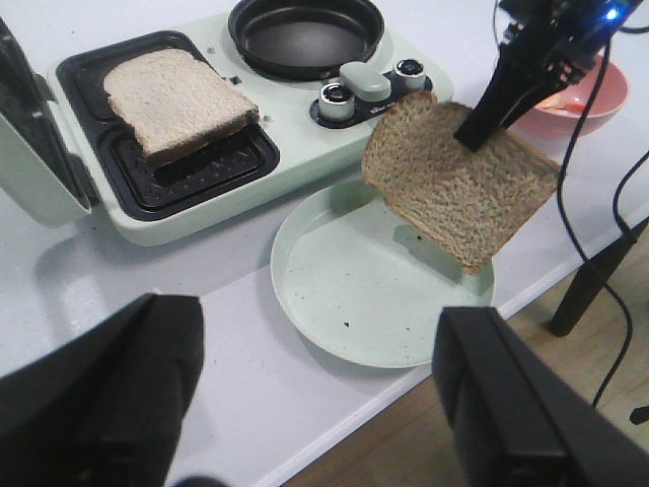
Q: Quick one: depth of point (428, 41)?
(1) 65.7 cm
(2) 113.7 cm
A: 1
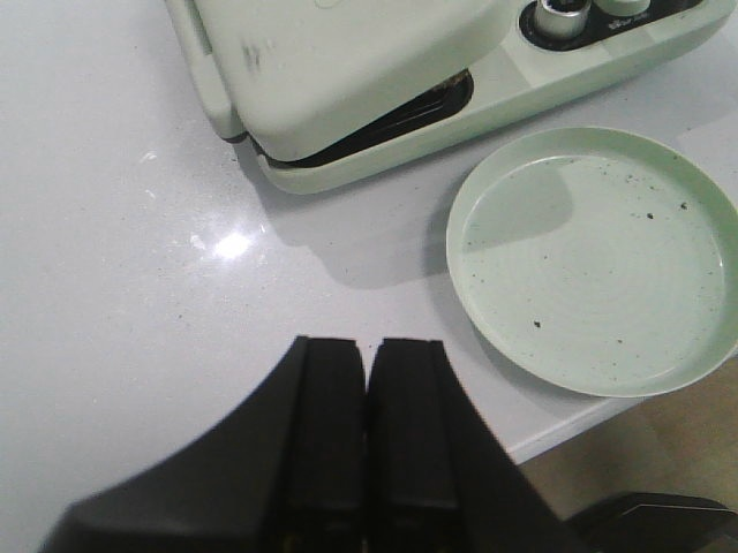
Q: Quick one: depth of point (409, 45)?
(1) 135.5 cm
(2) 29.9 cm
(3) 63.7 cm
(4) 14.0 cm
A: 2
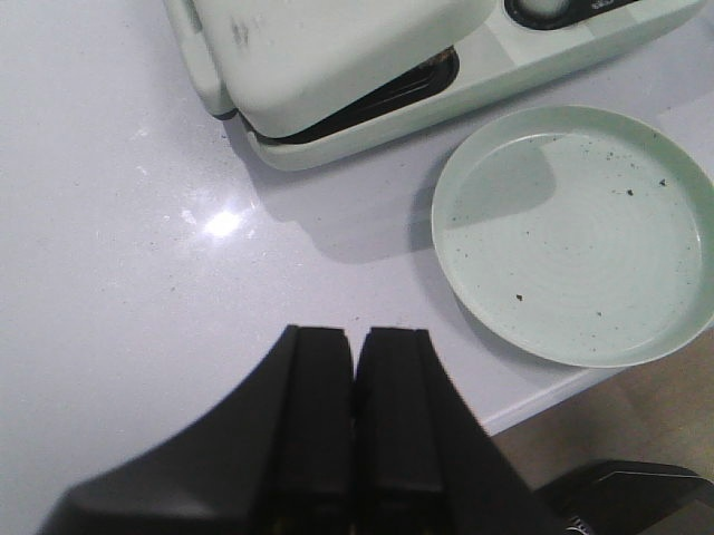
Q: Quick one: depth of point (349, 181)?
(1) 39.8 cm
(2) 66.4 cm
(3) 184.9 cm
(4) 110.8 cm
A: 1
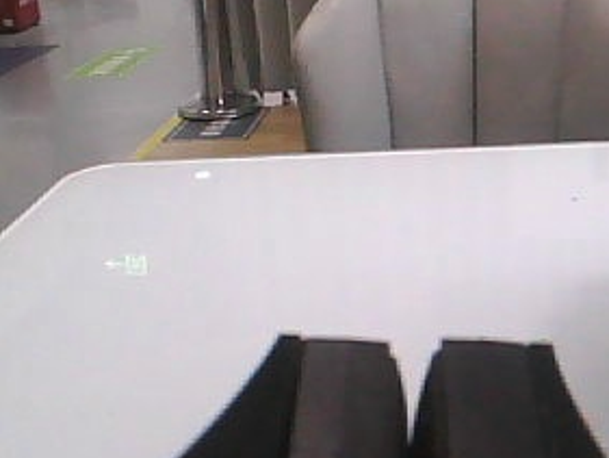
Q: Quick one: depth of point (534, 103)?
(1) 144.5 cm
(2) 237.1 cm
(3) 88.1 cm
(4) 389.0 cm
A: 1
